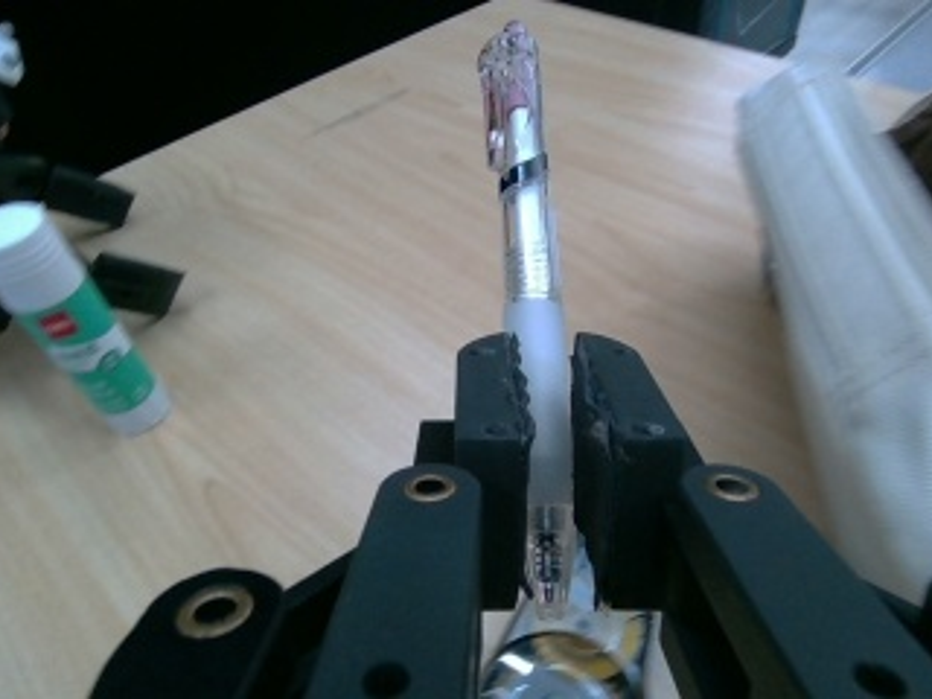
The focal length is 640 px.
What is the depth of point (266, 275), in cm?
32.4
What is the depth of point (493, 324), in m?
0.289
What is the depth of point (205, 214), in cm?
36.7
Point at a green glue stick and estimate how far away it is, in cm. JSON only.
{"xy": [10, 243], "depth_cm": 19.1}
